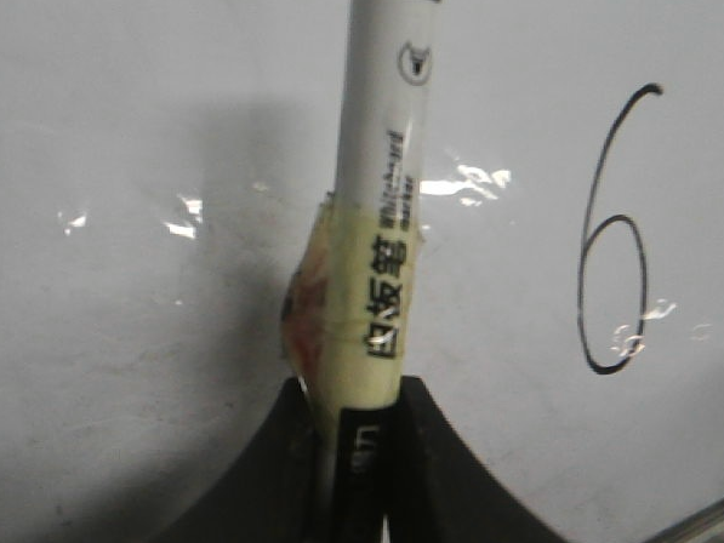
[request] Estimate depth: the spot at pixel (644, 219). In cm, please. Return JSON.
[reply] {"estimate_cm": 19.3}
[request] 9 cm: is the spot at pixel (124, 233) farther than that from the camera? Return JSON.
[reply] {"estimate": true}
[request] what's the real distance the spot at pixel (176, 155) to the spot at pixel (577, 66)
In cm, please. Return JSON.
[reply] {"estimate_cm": 11.4}
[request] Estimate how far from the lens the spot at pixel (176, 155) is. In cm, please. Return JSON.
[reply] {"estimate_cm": 12.7}
